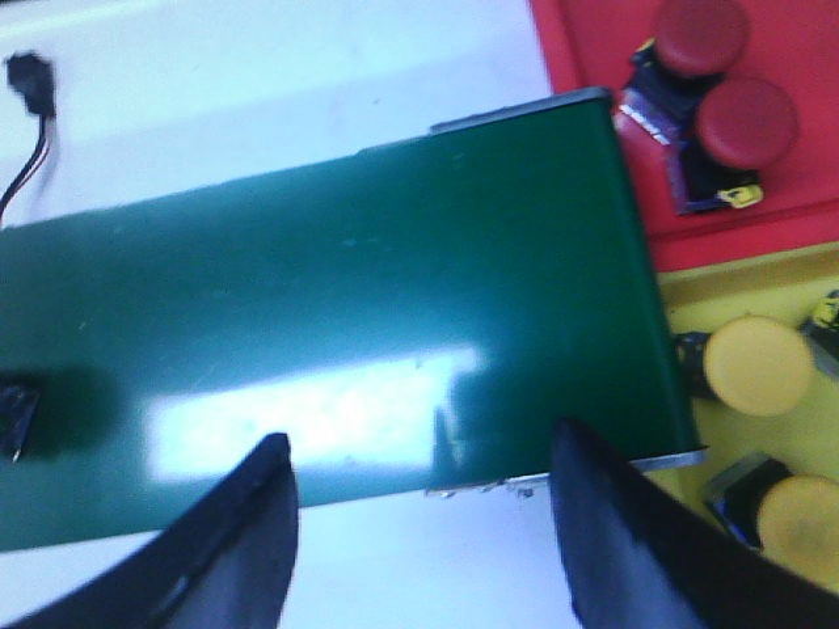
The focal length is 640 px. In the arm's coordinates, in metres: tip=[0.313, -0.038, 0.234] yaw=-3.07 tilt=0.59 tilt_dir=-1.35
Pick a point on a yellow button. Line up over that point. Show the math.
Yellow button: pixel (758, 359)
Going straight down, the gripper lands at: (468, 459)
Gap right in the image ≈ 0.110 m
Gap up in the image ≈ 0.034 m
Image right, in the arm's axes = (cos(yaw), sin(yaw)) = (cos(-3.07), sin(-3.07)) = (-0.997, -0.072)
Image up, in the arm's axes = (-sin(yaw), cos(yaw)) = (0.072, -0.997)
Move = gap right * image right + gap up * image up = 0.110 * (-0.997, -0.072) + 0.034 * (0.072, -0.997) = (-0.107, -0.042) m
New position = tip + move = (0.313, -0.038) + (-0.107, -0.042) = (0.206, -0.080) m
Length of the move = sqrt((-0.107)^2 + (-0.042)^2) = 0.115 m
Lined up to begin with (within 0.02 m)? 0.115 >= 0.02, so no
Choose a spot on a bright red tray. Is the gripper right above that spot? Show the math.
Bright red tray: pixel (590, 38)
Going straight down, the gripper lands at: (468, 459)
Gap right in the image ≈ 0.072 m
Gap up in the image ≈ 0.217 m
Image right, in the arm's axes = (cos(yaw), sin(yaw)) = (cos(-3.07), sin(-3.07)) = (-0.997, -0.072)
Image up, in the arm's axes = (-sin(yaw), cos(yaw)) = (0.072, -0.997)
Move = gap right * image right + gap up * image up = 0.072 * (-0.997, -0.072) + 0.217 * (0.072, -0.997) = (-0.056, -0.222) m
New position = tip + move = (0.313, -0.038) + (-0.056, -0.222) = (0.257, -0.260) m
Length of the move = sqrt((-0.056)^2 + (-0.222)^2) = 0.229 m
Lined up (within 0.02 m)? 0.229 >= 0.02, so no
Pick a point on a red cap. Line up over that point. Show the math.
Red cap: pixel (700, 36)
Going straight down, the gripper lands at: (468, 459)
Gap right in the image ≈ 0.101 m
Gap up in the image ≈ 0.166 m
Image right, in the arm's axes = (cos(yaw), sin(yaw)) = (cos(-3.07), sin(-3.07)) = (-0.997, -0.072)
Image up, in the arm's axes = (-sin(yaw), cos(yaw)) = (0.072, -0.997)
Move = gap right * image right + gap up * image up = 0.101 * (-0.997, -0.072) + 0.166 * (0.072, -0.997) = (-0.089, -0.173) m
New position = tip + move = (0.313, -0.038) + (-0.089, -0.173) = (0.224, -0.211) m
Length of the move = sqrt((-0.089)^2 + (-0.173)^2) = 0.195 m
Lined up to begin with (within 0.02 m)? 0.195 >= 0.02, so no
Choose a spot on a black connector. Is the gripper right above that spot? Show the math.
Black connector: pixel (28, 71)
Going straight down, the gripper lands at: (468, 459)
Gap right in the image ≈ -0.247 m
Gap up in the image ≈ 0.220 m
Image right, in the arm's axes = (cos(yaw), sin(yaw)) = (cos(-3.07), sin(-3.07)) = (-0.997, -0.072)
Image up, in the arm's axes = (-sin(yaw), cos(yaw)) = (0.072, -0.997)
Move = gap right * image right + gap up * image up = -0.247 * (-0.997, -0.072) + 0.220 * (0.072, -0.997) = (0.262, -0.202) m
New position = tip + move = (0.313, -0.038) + (0.262, -0.202) = (0.575, -0.240) m
Length of the move = sqrt(0.262^2 + (-0.202)^2) = 0.331 m
Lined up (within 0.02 m)? 0.331 >= 0.02, so no
